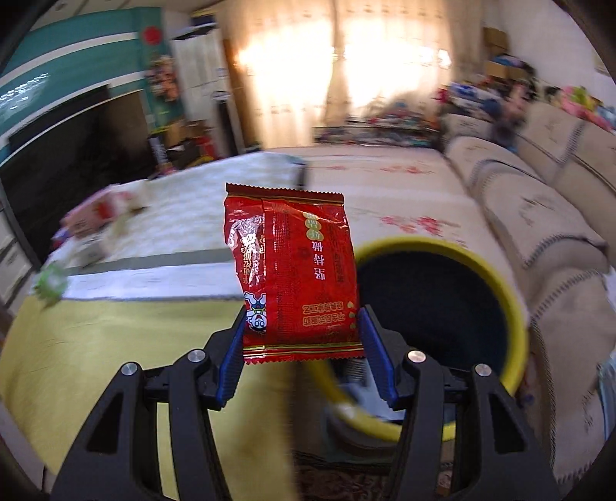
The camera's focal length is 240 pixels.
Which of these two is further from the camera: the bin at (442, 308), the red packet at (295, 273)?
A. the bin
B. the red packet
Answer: A.
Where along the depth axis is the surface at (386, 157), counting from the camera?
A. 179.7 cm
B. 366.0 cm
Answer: A.
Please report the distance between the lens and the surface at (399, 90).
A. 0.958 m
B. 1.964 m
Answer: B.
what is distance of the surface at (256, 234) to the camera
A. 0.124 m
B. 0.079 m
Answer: A.
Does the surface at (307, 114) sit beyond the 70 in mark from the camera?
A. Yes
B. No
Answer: A.
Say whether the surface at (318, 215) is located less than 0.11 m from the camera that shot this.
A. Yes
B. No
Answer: B.
